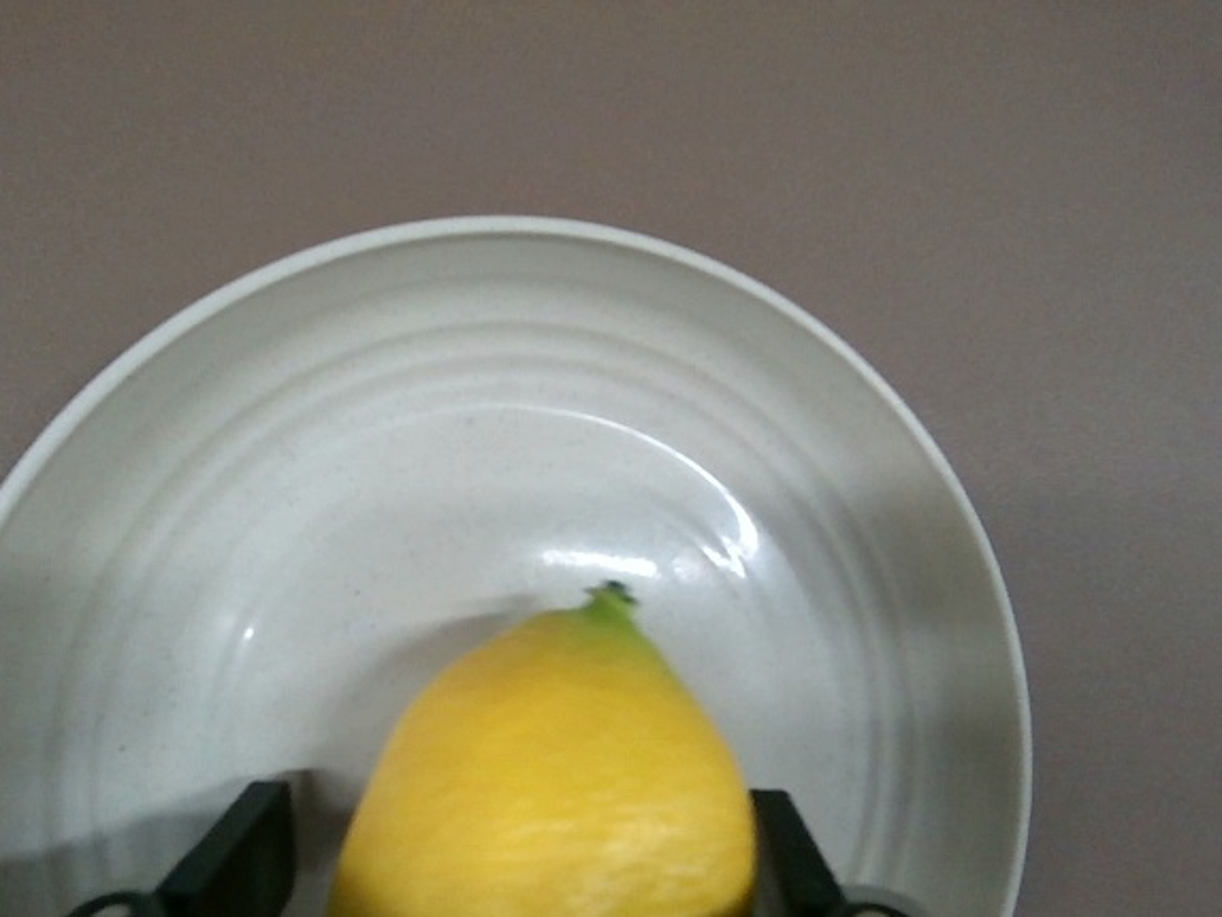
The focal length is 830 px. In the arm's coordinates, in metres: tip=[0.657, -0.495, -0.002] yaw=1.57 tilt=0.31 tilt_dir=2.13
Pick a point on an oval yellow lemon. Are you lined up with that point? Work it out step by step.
Oval yellow lemon: pixel (547, 834)
Going straight down, the gripper lands at: (520, 833)
Offset right in the picture ≈ -0.007 m (measured parallel to the ground, though from here the point appears right of the landing spot)
Offset up in the picture ≈ 0.015 m
Picture right, in the arm's axes = (cos(yaw), sin(yaw)) = (cos(1.57), sin(1.57)) = (0.001, 1.000)
Picture up, in the arm's axes = (-sin(yaw), cos(yaw)) = (-1.000, 0.001)
Move = offset right × picture right + offset up × picture up = -0.007 × (0.001, 1.000) + 0.015 × (-1.000, 0.001) = (-0.015, -0.007) m
Target = tip + move = (0.657, -0.495) + (-0.015, -0.007) = (0.642, -0.502) m
Length of the move = √((-0.015)² + (-0.007)²) = 0.017 m
Lined up (within 0.02 m)? 0.017 < 0.02, so yes
